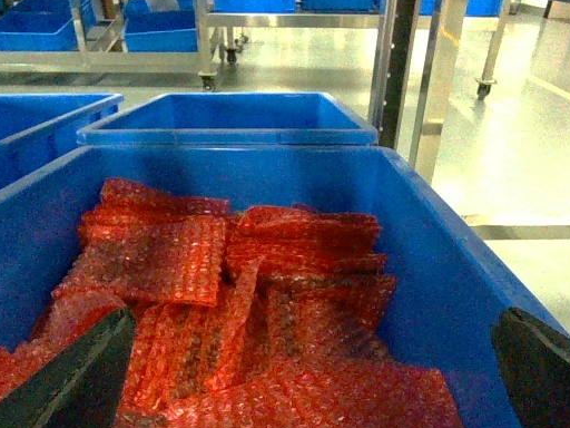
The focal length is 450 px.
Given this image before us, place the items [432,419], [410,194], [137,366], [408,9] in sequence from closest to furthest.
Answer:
1. [432,419]
2. [137,366]
3. [410,194]
4. [408,9]

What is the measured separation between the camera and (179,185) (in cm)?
51.0

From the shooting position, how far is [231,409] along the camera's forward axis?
241 mm

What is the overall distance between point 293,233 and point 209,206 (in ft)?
0.339

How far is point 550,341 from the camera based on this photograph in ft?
0.293

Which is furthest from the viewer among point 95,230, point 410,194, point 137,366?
point 95,230

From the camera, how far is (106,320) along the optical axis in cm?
9.0

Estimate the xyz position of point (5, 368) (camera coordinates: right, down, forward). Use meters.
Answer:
(-0.156, 0.086, 0.242)

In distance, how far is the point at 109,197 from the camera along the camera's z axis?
1.525 ft

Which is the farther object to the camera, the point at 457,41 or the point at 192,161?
the point at 457,41

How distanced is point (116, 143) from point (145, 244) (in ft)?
0.520

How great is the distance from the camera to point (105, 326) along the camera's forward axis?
0.088 m

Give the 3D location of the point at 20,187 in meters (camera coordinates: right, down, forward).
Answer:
(-0.217, -0.022, 0.359)

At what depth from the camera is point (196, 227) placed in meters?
0.428

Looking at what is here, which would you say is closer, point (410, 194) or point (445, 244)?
point (445, 244)

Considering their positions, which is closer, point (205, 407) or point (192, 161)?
point (205, 407)

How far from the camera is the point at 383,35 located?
0.738 metres

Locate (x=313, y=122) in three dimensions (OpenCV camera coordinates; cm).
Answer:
(5.9, -19.4, 94.9)

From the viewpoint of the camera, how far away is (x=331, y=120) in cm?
78.0

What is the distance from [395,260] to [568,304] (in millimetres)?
782

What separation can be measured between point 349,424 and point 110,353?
6.89 inches

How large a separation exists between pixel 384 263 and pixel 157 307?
21.5 centimetres

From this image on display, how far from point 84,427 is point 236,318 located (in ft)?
0.821
